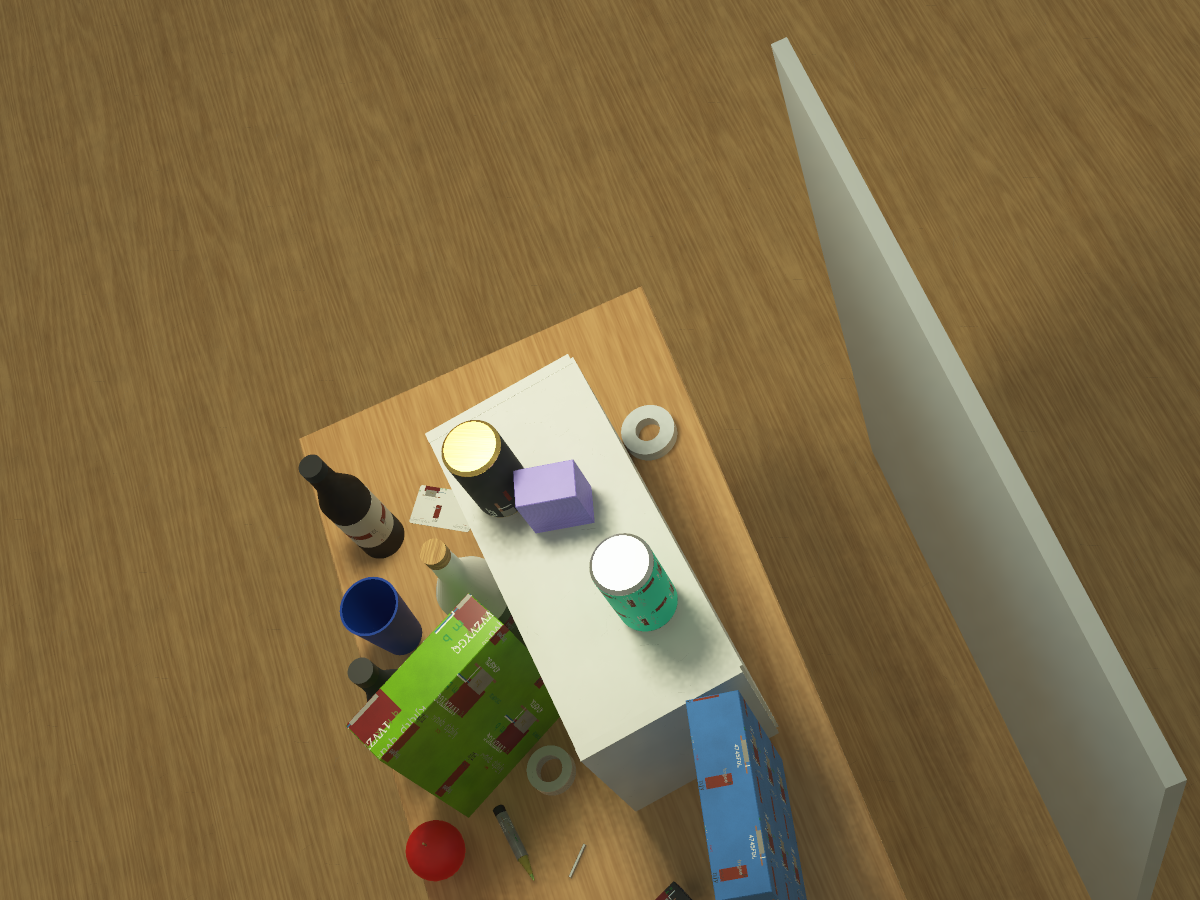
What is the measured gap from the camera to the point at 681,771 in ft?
5.923

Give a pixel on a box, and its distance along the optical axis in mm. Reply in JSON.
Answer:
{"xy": [459, 709], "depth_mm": 1715}

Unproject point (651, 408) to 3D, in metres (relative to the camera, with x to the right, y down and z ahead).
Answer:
(0.066, -0.053, 2.043)

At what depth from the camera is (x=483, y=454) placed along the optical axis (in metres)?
1.675

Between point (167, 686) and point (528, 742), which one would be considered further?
point (167, 686)

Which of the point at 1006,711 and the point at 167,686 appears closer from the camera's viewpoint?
the point at 1006,711

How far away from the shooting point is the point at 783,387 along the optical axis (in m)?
2.935

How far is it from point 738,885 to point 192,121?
8.511 ft

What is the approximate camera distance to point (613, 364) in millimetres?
2106

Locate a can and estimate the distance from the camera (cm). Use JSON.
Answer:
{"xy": [633, 582], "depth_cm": 157.2}

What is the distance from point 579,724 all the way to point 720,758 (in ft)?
0.558

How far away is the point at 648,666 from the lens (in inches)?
65.43

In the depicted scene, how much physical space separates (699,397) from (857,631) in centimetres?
54.3

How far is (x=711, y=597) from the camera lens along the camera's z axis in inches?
76.25

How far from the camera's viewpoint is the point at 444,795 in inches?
71.37

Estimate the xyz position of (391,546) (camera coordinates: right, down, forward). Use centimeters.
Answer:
(-26.8, 12.4, 205.7)

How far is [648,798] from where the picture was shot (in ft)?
6.010

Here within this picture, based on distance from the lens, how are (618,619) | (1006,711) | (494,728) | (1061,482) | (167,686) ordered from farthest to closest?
(167,686)
(1061,482)
(1006,711)
(494,728)
(618,619)

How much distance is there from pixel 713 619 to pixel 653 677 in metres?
0.087
